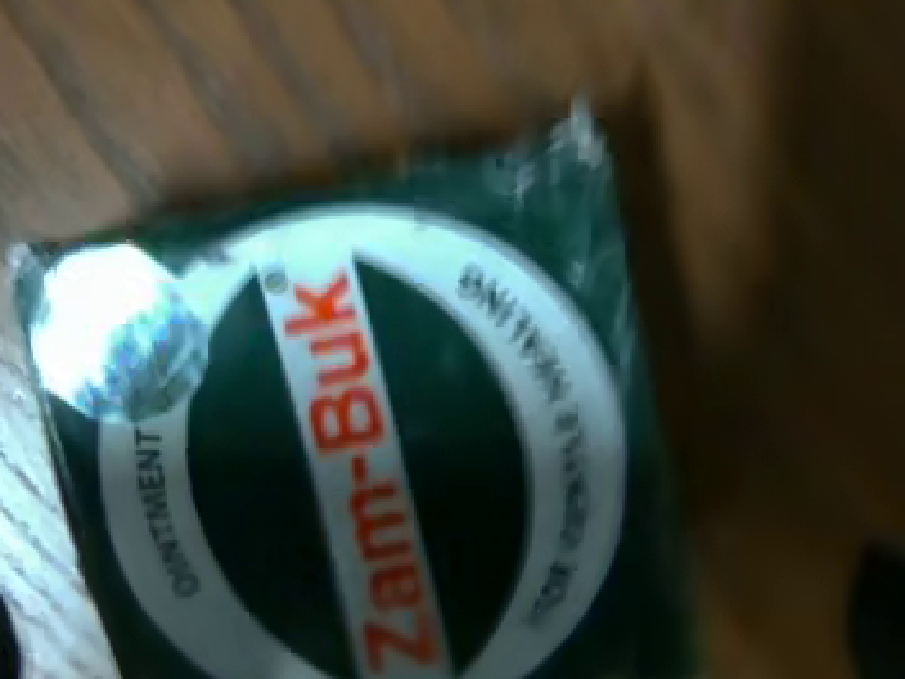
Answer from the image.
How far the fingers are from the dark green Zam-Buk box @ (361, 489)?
About 0.8in
